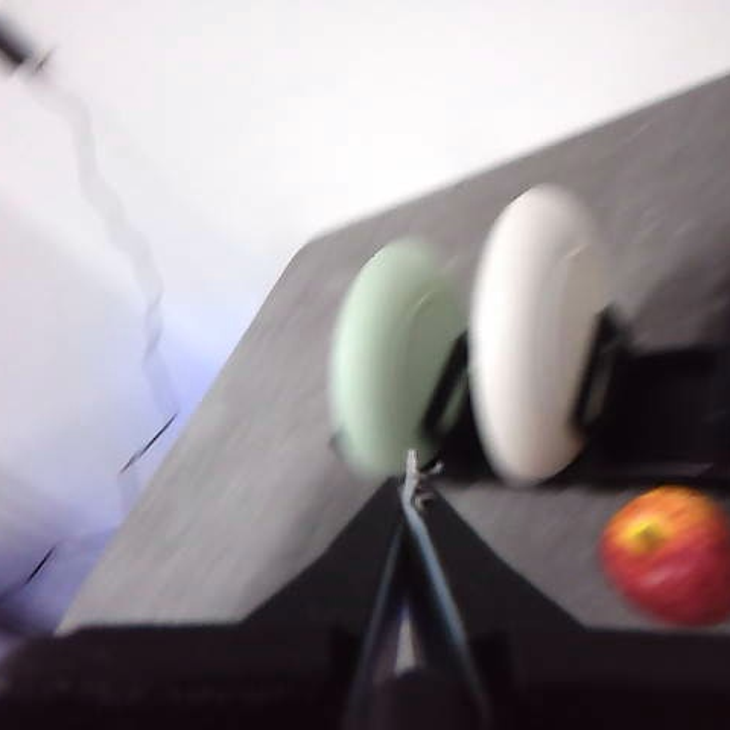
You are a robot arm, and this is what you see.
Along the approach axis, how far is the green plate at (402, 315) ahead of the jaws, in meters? 0.375m
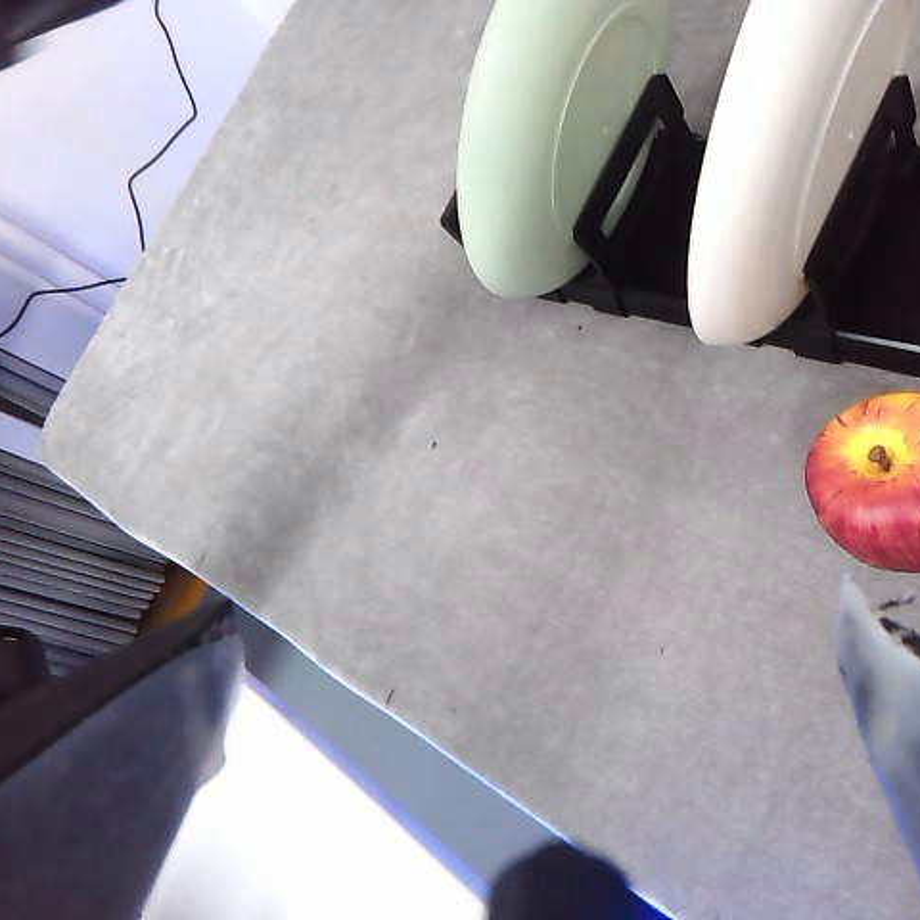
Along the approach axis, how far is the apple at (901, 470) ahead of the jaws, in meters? 0.197m
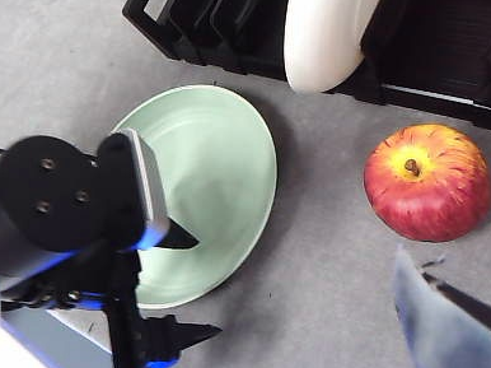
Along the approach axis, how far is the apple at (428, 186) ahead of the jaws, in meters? 0.194m
